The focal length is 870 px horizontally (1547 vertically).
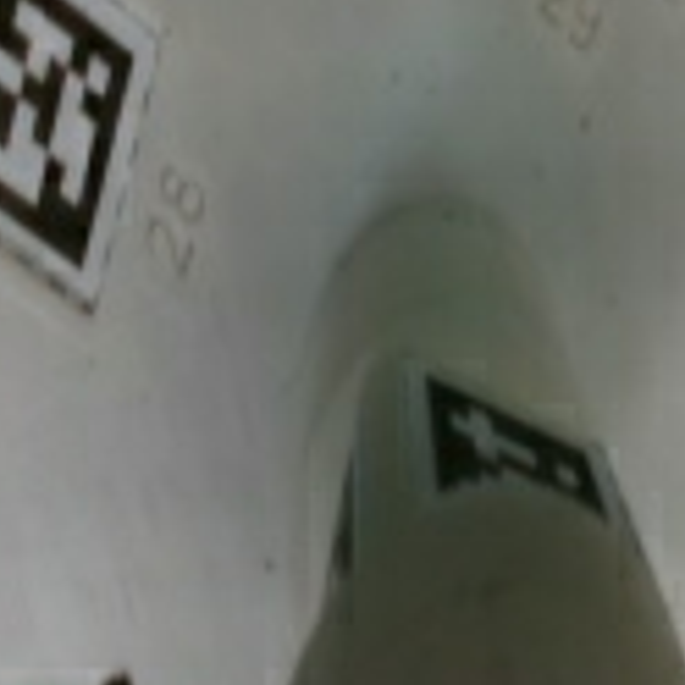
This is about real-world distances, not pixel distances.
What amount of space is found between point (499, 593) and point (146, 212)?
3.01 inches

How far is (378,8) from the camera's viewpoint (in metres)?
0.122

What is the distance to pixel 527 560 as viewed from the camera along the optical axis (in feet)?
0.225

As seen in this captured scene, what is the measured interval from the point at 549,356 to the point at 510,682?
6.9cm

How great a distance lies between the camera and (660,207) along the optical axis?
0.416ft

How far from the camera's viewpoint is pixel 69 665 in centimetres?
14.3

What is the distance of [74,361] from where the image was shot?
0.434 ft

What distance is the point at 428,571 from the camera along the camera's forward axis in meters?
0.070

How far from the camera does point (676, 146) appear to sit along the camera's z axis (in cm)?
12.5

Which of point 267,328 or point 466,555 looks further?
point 267,328

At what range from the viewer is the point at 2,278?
0.130 m

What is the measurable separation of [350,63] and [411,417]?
0.139 ft

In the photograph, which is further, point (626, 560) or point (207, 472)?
point (207, 472)

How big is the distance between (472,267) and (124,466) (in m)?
0.055

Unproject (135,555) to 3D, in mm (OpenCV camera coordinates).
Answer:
(-31, 18, 139)

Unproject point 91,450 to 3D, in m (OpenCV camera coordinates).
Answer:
(-0.037, 0.009, 0.135)

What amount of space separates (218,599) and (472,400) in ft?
0.194

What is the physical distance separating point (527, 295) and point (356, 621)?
0.207 ft

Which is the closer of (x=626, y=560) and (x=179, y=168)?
(x=626, y=560)

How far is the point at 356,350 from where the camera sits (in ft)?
0.399

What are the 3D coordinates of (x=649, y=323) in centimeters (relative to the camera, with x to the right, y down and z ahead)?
(4.7, -0.2, 13.0)
